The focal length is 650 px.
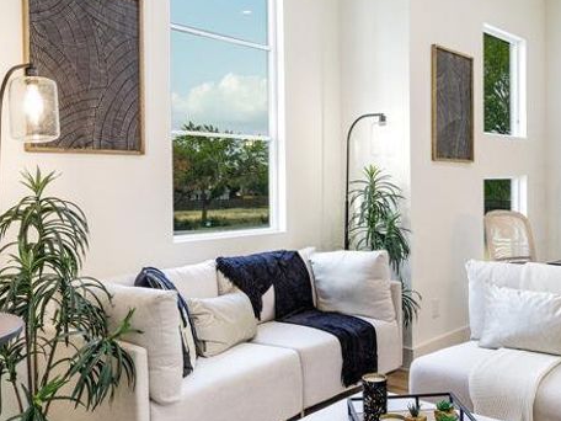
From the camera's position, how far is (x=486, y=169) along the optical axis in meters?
5.25

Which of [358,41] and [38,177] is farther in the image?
[358,41]

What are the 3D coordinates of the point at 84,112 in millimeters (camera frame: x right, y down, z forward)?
(-932, -475, 3199)

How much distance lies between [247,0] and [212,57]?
52 cm

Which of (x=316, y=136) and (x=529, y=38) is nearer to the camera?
(x=316, y=136)

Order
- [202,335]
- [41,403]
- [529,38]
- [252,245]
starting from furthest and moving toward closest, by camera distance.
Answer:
[529,38]
[252,245]
[202,335]
[41,403]

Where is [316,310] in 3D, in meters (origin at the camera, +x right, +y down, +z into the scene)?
(0.23, 0.60, 3.89)

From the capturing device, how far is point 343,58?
468 centimetres

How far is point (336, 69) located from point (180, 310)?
240cm

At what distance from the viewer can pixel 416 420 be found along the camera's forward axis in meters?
2.09

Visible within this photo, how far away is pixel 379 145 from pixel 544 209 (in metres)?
2.51

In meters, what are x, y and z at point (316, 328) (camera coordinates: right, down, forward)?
(0.21, 0.64, 3.54)

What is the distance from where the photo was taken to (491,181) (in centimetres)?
544

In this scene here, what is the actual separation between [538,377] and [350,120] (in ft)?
8.32

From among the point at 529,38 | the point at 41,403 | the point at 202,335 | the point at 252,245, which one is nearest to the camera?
the point at 41,403

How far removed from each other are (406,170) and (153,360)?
2.35 metres

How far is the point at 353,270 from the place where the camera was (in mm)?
3799

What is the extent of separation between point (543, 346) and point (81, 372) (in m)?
1.91

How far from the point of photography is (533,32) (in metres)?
5.88

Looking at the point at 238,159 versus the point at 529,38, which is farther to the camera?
the point at 529,38

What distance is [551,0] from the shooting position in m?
6.04

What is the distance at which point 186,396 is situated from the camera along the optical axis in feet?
8.87

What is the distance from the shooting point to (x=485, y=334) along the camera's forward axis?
9.88 ft
